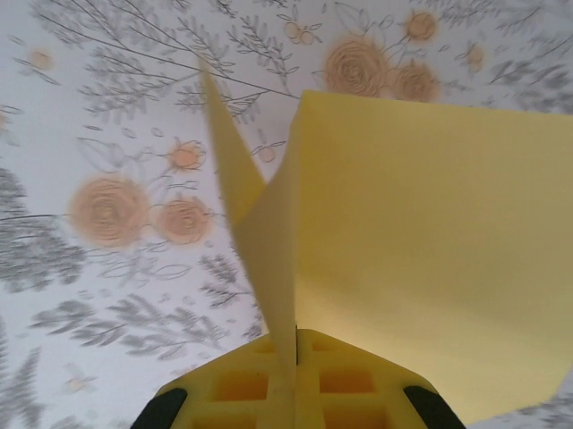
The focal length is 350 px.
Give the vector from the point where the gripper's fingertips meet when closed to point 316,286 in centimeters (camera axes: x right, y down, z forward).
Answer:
(1.5, 0.7, 11.4)

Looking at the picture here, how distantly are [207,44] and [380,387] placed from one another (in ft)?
0.666

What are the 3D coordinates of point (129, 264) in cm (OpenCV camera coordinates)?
(-9.4, 2.9, 20.5)

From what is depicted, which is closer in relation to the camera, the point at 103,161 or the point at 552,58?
the point at 103,161

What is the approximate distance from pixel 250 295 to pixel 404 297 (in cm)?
9.6

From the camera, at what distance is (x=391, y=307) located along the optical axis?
21.4 cm

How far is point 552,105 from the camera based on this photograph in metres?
0.255

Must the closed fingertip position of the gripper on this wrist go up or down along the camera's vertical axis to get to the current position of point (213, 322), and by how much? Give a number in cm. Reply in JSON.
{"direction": "down", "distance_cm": 3.2}

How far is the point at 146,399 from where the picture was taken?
213 mm

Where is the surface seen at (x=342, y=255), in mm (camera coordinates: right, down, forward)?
(32, 25, 212)

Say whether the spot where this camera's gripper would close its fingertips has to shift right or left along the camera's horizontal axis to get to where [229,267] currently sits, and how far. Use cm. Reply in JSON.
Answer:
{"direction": "left", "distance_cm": 3.8}

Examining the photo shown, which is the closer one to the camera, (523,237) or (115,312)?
(115,312)

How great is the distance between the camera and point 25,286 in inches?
7.66

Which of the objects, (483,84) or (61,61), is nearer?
(61,61)

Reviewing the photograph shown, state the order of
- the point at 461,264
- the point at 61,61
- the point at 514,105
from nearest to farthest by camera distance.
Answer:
the point at 61,61, the point at 461,264, the point at 514,105

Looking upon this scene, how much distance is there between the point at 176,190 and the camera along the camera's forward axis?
207mm

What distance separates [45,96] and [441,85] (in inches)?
9.57

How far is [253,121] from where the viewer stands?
0.213m

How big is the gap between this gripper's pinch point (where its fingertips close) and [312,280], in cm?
11.5

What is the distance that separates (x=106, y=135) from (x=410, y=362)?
0.738 feet

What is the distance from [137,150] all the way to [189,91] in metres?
0.046

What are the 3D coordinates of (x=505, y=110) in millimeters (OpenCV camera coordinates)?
(149, -72, 238)

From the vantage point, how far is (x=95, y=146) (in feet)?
0.643

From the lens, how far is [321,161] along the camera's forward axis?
214mm

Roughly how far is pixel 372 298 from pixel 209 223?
0.108 meters

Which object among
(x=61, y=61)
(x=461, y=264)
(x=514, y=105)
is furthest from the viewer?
(x=514, y=105)

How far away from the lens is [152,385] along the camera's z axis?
0.213m
